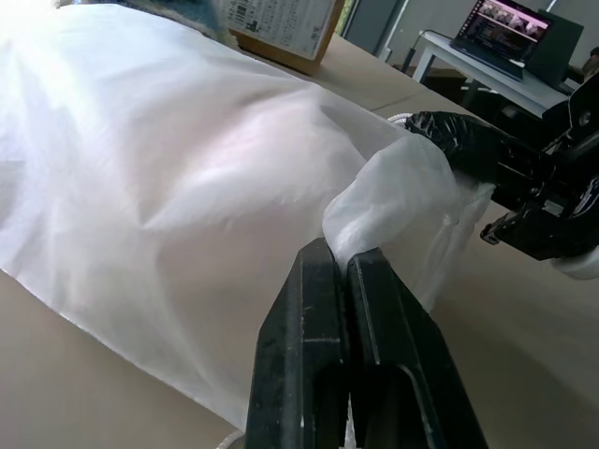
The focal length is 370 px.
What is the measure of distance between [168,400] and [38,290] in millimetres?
61

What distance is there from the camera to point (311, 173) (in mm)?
104

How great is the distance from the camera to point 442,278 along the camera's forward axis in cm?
12.7

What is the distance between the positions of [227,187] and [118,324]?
2.40 inches

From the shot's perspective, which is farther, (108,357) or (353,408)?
(108,357)

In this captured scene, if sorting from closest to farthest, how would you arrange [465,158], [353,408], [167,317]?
[353,408]
[167,317]
[465,158]

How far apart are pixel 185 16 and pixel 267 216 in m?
0.251

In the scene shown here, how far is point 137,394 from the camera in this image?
121 mm

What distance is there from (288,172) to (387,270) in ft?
0.148

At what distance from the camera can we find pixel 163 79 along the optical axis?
0.445ft

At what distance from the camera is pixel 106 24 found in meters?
0.177

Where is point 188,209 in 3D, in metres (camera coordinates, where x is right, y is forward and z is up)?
(-0.032, 0.105, 0.005)

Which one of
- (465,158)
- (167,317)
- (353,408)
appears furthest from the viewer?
(465,158)

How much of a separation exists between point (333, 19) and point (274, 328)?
15.84 inches

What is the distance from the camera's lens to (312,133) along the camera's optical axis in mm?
116

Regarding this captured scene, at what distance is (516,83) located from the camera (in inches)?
43.47

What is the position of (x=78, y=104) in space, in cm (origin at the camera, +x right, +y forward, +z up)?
(-8.2, 13.3, 4.5)

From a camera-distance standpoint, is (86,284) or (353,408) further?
(86,284)

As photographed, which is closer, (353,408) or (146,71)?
(353,408)

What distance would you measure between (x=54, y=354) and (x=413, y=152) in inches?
5.26

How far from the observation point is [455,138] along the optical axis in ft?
0.520

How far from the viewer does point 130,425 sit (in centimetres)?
11.4

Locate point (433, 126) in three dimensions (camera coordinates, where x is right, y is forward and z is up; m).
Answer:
(0.059, 0.161, 0.044)
